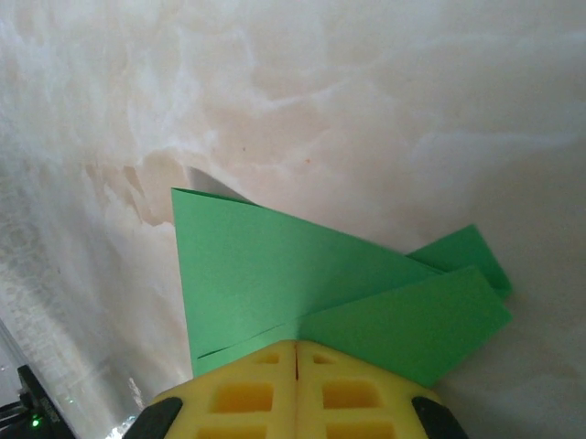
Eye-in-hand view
| farther one between pixel (304, 317) and pixel (482, 347) | Pixel (304, 317). |
| depth of pixel (190, 263) | 12 cm. |
| measured depth of pixel (311, 95) | 7 cm. |
| far object pixel (135, 85) vs pixel (321, 323) | Pixel (135, 85). |
| viewer distance to pixel (223, 86) | 9 cm. |
| range pixel (223, 86) to pixel (304, 317) | 6 cm. |
